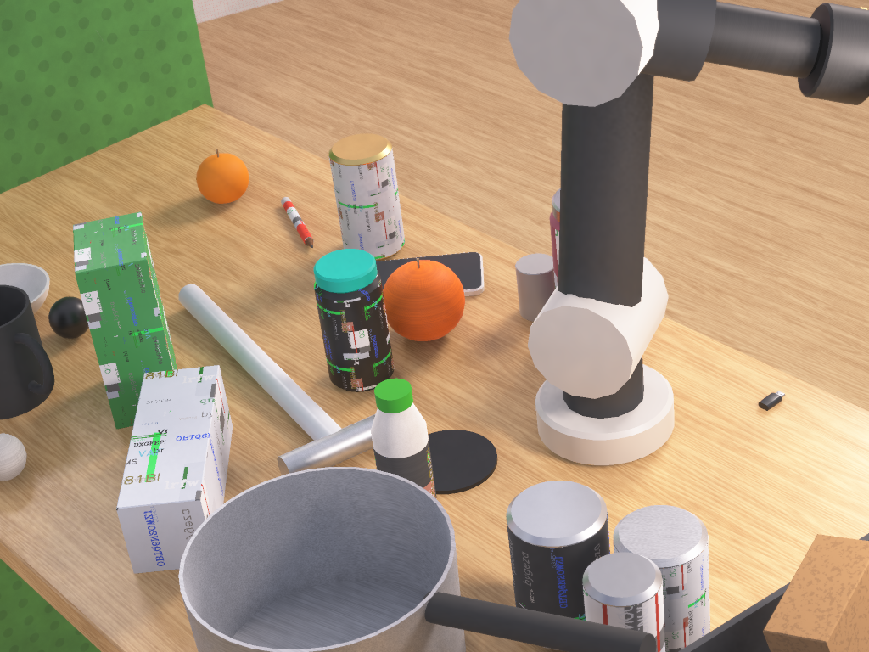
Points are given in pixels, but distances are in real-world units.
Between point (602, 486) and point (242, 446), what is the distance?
0.334 m

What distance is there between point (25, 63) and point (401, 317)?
652 mm

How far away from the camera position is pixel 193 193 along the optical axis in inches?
75.98

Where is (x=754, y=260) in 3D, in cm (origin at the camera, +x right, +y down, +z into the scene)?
(59.8, -12.3, 310.4)

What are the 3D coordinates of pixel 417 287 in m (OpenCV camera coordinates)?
(-0.016, -0.037, 1.570)

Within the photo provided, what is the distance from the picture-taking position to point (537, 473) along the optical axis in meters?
1.424

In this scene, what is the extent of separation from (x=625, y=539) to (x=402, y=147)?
256.4cm

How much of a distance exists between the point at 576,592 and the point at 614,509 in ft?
0.580

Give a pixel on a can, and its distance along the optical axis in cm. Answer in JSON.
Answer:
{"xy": [367, 194], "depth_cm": 170.6}

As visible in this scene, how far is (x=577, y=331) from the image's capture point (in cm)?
136.0

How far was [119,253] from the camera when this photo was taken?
1.475m

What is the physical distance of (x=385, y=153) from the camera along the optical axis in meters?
1.698

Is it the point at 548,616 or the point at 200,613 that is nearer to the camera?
the point at 548,616

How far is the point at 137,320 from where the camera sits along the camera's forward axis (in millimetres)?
1491

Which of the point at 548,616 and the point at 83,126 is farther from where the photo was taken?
the point at 83,126

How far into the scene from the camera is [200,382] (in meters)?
1.471

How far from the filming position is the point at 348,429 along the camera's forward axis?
1462 millimetres

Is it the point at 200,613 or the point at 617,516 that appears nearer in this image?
the point at 200,613
